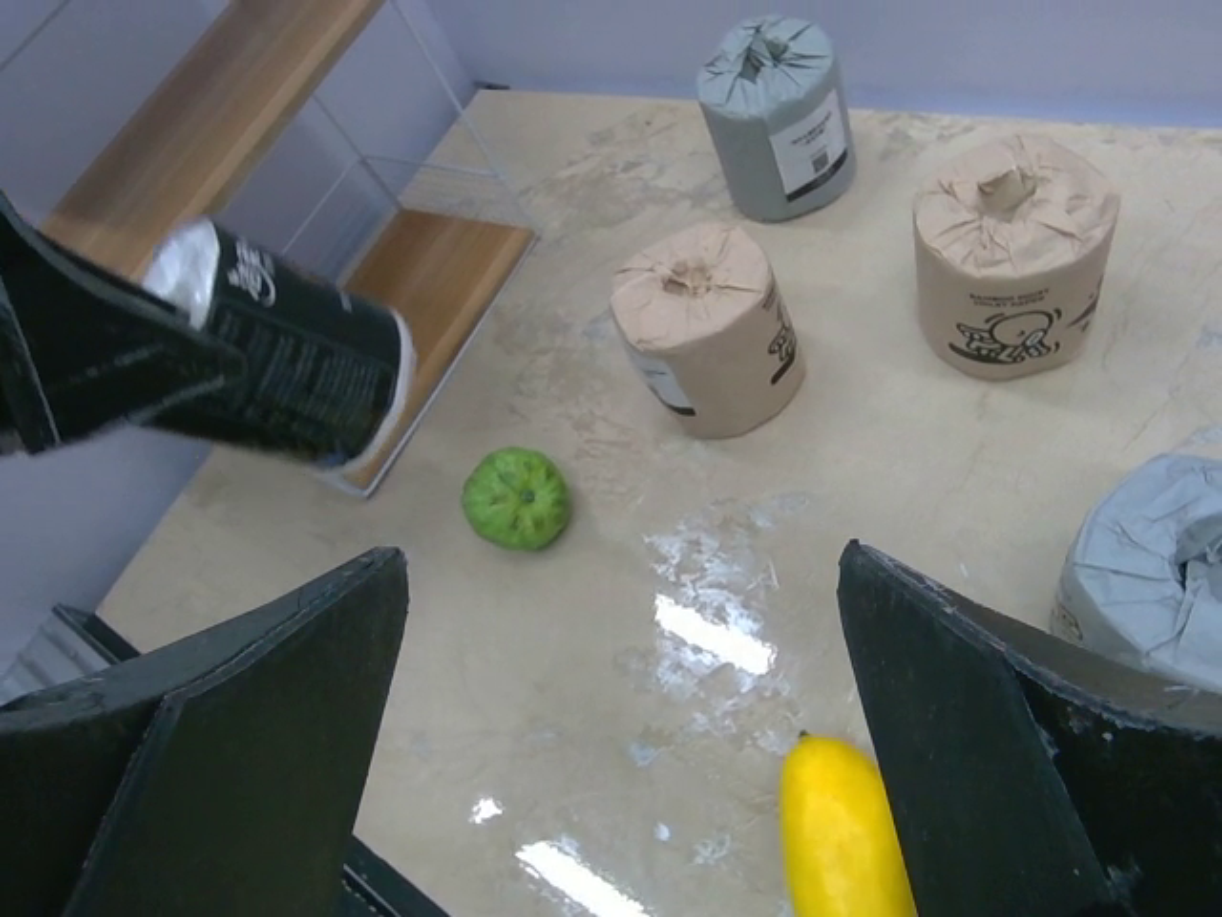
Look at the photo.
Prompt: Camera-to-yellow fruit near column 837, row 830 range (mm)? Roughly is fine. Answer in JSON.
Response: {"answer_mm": 360}

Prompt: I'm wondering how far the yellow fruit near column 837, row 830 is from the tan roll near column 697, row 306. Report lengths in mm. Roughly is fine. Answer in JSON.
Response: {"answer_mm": 301}

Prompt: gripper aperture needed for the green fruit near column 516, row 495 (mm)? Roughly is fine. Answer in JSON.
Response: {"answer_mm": 73}

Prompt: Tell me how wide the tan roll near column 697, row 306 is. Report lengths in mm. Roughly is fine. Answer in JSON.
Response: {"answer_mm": 102}

